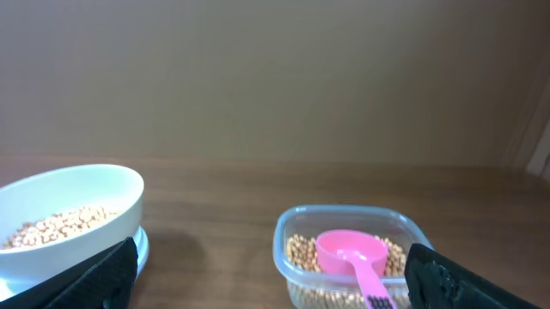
- the white bowl @ (104, 184) left/right of gripper: Left.
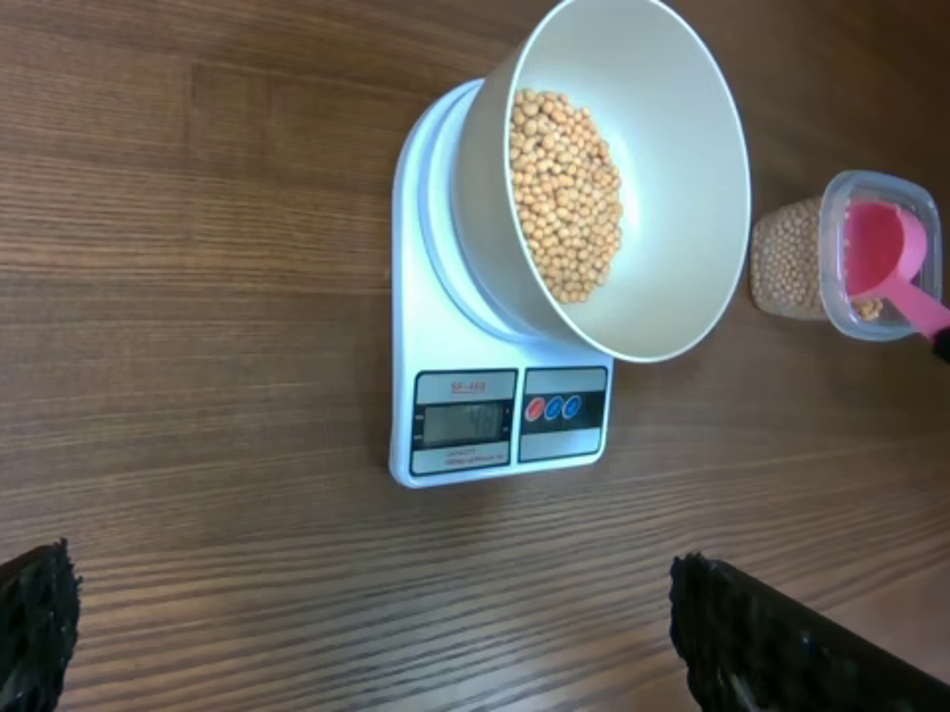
- the scale @ (499, 388) left/right of gripper: Right.
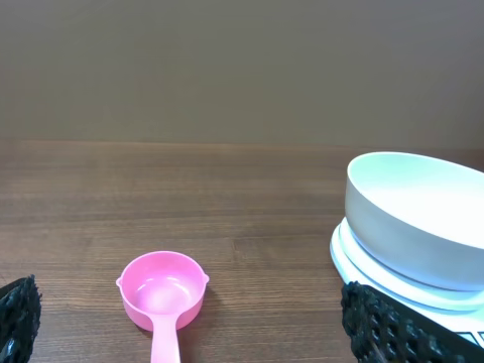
- the scale @ (479, 314) left/right of gripper: Right.
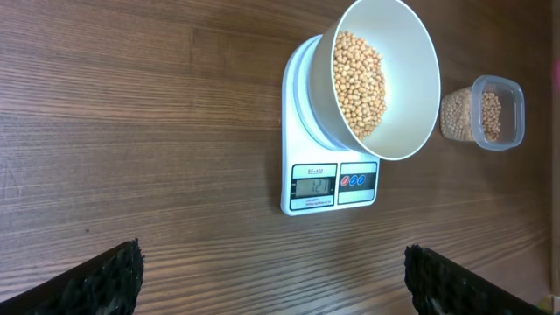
- the scale @ (329, 173) left/right of gripper: Right.
